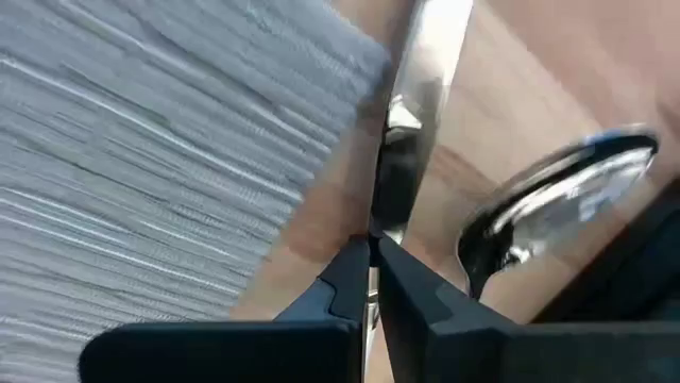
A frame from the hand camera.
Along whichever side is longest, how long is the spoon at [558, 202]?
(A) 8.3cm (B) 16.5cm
A
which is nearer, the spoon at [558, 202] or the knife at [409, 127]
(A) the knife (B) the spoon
A
